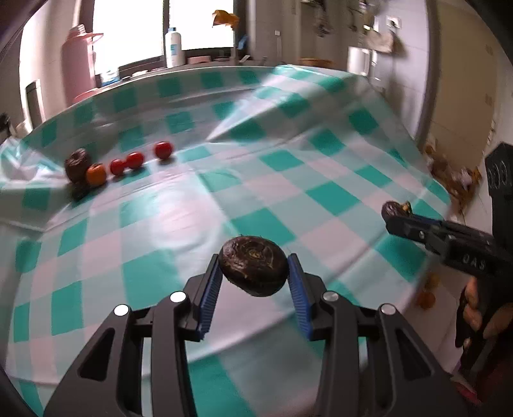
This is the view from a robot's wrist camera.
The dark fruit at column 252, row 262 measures 4cm across.
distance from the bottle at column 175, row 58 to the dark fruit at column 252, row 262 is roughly 115cm
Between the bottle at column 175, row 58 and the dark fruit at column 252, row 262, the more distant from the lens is the bottle.
